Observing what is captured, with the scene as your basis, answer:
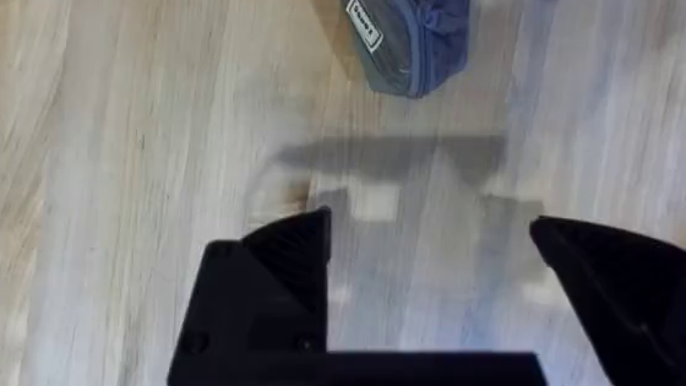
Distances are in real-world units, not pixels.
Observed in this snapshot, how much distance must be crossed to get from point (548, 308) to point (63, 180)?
0.41 m

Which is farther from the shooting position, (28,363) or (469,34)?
(28,363)

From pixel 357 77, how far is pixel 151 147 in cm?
18.0

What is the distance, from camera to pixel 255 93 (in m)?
0.36

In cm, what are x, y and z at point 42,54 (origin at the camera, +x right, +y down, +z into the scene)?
(-25.8, -11.9, 37.8)

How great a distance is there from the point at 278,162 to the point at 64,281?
0.706ft

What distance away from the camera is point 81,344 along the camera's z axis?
0.38 m

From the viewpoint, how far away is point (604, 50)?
13.19 inches

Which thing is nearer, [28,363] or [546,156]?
[546,156]

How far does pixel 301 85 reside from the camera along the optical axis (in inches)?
14.03

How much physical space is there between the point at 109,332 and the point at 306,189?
211 mm

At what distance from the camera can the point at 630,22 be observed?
0.33 m

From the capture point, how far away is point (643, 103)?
1.093ft

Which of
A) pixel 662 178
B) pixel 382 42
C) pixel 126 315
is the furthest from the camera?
pixel 126 315

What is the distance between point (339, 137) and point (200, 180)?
121 millimetres

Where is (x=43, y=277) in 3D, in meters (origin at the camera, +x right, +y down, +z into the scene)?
(-0.261, 0.074, 0.381)

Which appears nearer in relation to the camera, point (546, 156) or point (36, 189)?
point (546, 156)

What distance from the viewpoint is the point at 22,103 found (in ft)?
1.25

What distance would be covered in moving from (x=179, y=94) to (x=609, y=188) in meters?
0.34

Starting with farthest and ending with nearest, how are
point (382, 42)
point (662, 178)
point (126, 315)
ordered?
point (126, 315) > point (662, 178) > point (382, 42)

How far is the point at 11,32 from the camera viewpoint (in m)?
0.38

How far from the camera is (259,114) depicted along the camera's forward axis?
0.36 m

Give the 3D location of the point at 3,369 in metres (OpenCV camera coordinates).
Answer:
(-0.301, 0.156, 0.386)
